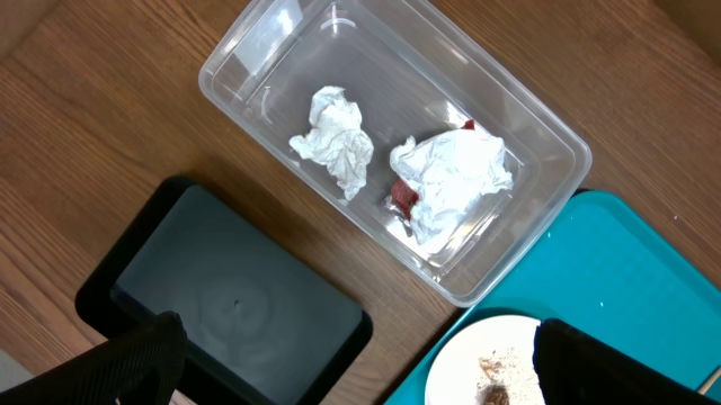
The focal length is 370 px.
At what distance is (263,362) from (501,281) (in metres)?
0.290

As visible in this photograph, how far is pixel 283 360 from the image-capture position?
1.371 ft

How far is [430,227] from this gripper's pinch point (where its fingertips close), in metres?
0.279

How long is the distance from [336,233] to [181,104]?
226mm

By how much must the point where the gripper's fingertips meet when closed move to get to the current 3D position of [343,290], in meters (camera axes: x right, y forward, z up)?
(-0.021, 0.326, -0.067)

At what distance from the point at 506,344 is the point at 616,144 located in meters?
0.269

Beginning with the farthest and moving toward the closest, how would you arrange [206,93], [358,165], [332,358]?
[332,358] → [358,165] → [206,93]

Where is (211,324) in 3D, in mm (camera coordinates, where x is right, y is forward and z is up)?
(-171, 413, -138)

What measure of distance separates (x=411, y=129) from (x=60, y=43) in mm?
403

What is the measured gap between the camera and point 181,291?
411mm

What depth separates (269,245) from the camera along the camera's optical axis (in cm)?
41.3

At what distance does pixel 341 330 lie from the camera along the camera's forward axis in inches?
16.53

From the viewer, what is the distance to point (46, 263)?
0.406 metres

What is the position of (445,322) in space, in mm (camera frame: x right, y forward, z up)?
(97, 426, -139)

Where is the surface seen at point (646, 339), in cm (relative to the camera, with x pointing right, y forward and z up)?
(33.9, 43.3, -16.3)

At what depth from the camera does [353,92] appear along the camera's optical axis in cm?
41.2

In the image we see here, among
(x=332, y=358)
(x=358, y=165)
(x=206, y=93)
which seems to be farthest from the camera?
(x=332, y=358)

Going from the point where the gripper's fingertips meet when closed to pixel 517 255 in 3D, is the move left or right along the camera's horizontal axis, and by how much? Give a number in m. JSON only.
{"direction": "right", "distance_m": 0.138}

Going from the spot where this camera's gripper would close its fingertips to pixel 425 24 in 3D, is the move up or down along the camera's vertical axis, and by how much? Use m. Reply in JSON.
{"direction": "up", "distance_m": 0.195}

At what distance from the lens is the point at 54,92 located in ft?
1.323

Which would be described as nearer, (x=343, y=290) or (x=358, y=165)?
(x=358, y=165)

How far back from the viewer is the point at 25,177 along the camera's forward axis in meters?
0.404

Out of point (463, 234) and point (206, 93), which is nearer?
point (206, 93)

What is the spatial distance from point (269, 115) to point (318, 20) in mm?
119

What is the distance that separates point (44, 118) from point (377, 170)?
376 millimetres

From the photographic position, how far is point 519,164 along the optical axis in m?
0.419
